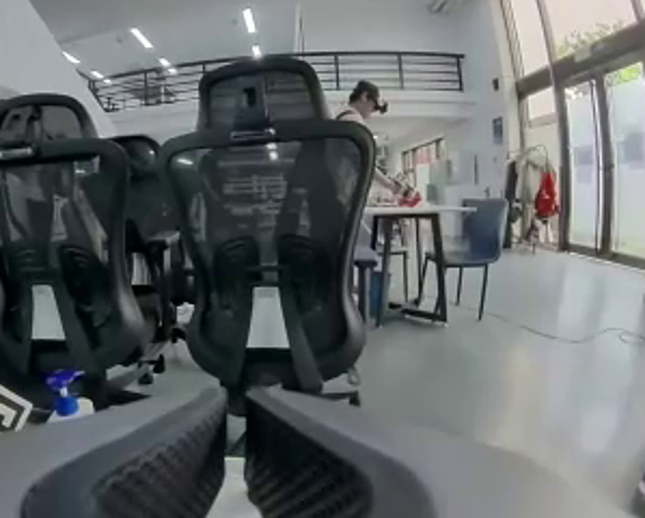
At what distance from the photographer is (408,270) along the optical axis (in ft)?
9.14

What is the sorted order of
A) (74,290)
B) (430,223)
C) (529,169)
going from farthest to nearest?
(529,169) > (430,223) > (74,290)

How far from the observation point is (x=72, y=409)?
32.0 cm

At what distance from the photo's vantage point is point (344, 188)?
74.0 centimetres

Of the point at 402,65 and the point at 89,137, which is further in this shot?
the point at 402,65

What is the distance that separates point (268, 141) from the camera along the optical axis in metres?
0.65

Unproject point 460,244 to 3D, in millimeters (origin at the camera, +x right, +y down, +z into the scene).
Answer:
(1058, -97, 2517)

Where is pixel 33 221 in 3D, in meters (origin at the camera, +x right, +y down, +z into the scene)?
(-0.729, -0.088, 0.615)

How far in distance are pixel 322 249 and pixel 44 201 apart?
0.72 meters

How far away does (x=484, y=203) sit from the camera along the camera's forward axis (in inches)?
93.58

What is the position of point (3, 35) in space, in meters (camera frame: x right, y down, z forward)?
(-2.557, -1.902, 1.497)

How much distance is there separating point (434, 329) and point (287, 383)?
5.218 feet

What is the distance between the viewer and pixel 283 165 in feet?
2.30

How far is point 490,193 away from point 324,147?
5714 mm

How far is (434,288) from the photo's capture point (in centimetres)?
258.0

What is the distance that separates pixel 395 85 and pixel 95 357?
6.33 m

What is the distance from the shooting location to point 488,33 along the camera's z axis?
15.976 feet

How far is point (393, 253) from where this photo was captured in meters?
2.62

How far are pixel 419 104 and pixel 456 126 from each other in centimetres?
98.4

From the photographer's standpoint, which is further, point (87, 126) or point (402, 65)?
point (402, 65)

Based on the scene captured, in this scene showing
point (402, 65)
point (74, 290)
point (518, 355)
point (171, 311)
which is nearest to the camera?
point (74, 290)

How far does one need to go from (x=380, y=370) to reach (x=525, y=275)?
2727 mm

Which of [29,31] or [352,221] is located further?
[29,31]
